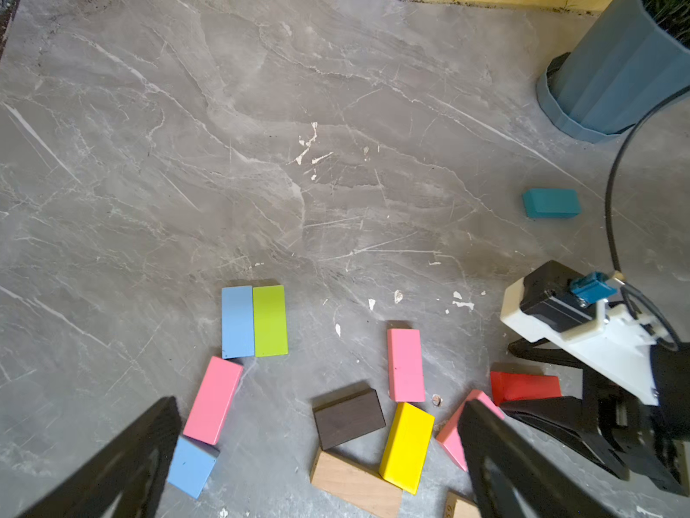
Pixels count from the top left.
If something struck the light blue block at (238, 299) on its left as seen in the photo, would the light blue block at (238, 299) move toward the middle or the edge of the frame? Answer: The middle
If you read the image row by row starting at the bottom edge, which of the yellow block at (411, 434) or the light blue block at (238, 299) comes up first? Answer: The yellow block
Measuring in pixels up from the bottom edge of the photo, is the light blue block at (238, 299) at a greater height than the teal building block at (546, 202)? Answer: No
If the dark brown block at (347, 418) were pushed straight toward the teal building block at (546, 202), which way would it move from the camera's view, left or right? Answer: Right
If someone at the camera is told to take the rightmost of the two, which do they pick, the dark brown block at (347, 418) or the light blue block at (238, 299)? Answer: The dark brown block
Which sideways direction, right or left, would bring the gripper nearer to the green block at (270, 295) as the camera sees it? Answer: Left
